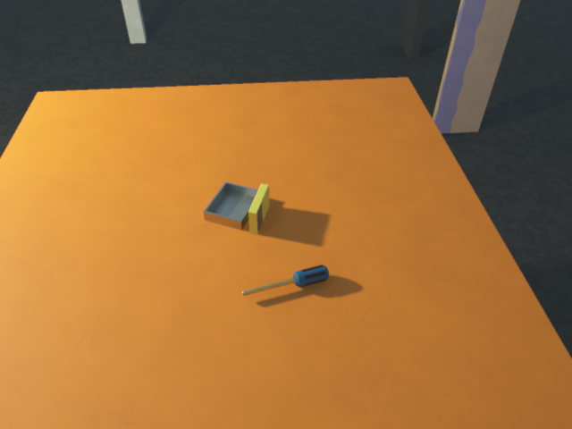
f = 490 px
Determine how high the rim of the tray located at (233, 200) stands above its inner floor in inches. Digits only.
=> 0.5
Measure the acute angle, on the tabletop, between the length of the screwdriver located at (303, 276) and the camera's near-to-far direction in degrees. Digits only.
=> 71
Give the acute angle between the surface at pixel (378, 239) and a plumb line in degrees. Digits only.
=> 90
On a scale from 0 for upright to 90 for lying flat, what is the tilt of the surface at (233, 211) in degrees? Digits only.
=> 90
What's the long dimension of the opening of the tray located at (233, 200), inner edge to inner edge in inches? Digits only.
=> 2.5
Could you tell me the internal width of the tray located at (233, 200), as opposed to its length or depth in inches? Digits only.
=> 2.0
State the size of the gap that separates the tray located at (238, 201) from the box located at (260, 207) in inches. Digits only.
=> 0.2
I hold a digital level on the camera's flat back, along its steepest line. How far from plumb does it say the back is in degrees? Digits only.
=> 43
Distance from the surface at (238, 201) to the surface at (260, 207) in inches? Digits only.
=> 2.5
